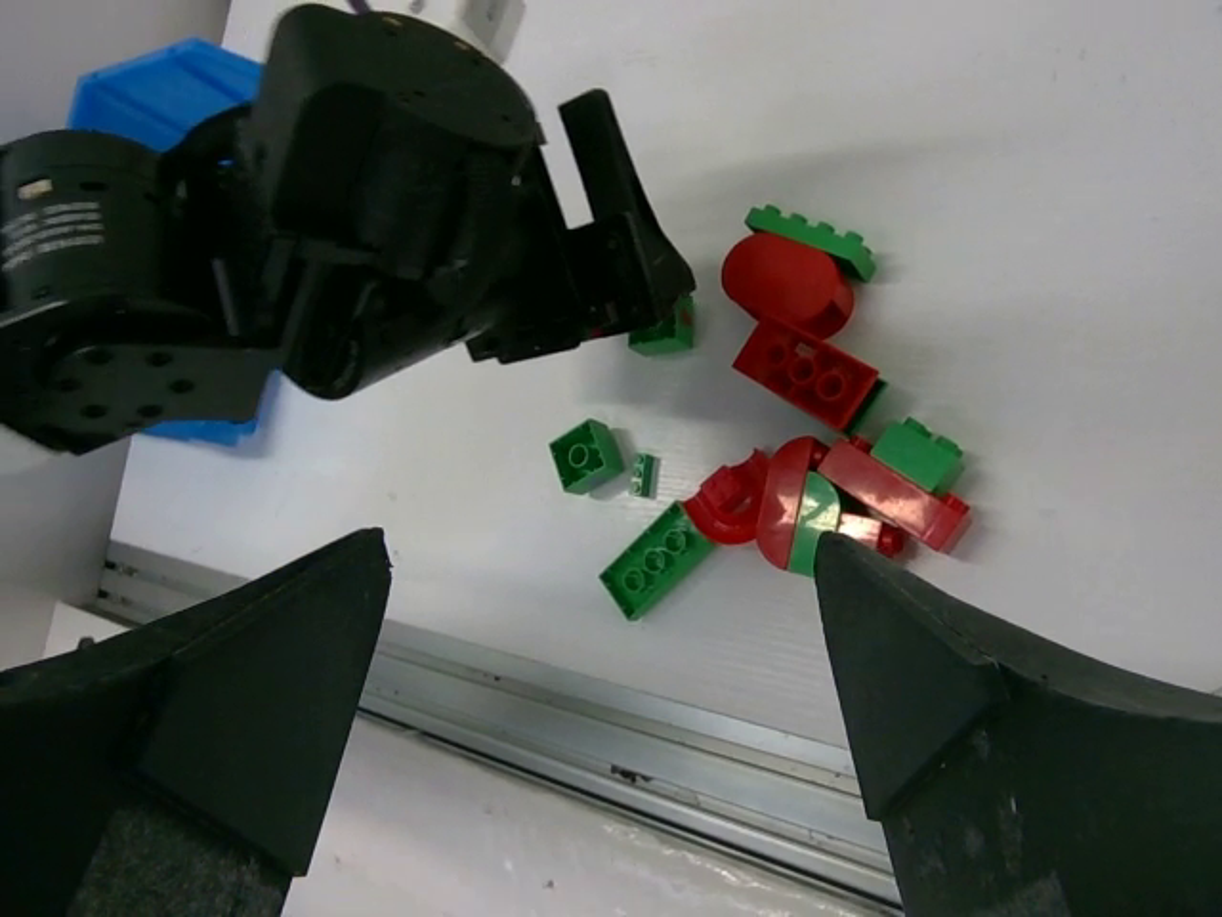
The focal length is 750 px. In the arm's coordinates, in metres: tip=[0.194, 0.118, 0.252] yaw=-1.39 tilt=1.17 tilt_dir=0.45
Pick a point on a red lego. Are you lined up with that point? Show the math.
Red lego: pixel (936, 520)
Going straight down, the gripper lands at: (892, 590)
Error right in the image ≈ 0.027 m
Error up in the image ≈ 0.028 m
Image right, in the arm's axes = (cos(yaw), sin(yaw)) = (cos(-1.39), sin(-1.39)) = (0.180, -0.984)
Image up, in the arm's axes = (-sin(yaw), cos(yaw)) = (0.984, 0.180)
Move = error right · image right + error up · image up = 0.027 · (0.180, -0.984) + 0.028 · (0.984, 0.180) = (0.032, -0.022) m
Goal = tip + move = (0.194, 0.118) + (0.032, -0.022) = (0.226, 0.096) m
Distance to move = √(0.032² + (-0.022)²) = 0.039 m
Lined up (within 0.02 m)? 0.039 ≥ 0.02, so no
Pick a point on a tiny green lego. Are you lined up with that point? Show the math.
Tiny green lego: pixel (669, 549)
Going straight down, the gripper lands at: (892, 590)
Error right in the image ≈ -0.110 m
Error up in the image ≈ 0.024 m
Image right, in the arm's axes = (cos(yaw), sin(yaw)) = (cos(-1.39), sin(-1.39)) = (0.180, -0.984)
Image up, in the arm's axes = (-sin(yaw), cos(yaw)) = (0.984, 0.180)
Move = error right · image right + error up · image up = -0.110 · (0.180, -0.984) + 0.024 · (0.984, 0.180) = (0.004, 0.113) m
Goal = tip + move = (0.194, 0.118) + (0.004, 0.113) = (0.198, 0.231) m
Distance to move = √(0.004² + 0.113²) = 0.113 m
Lined up (within 0.02 m)? 0.113 ≥ 0.02, so no
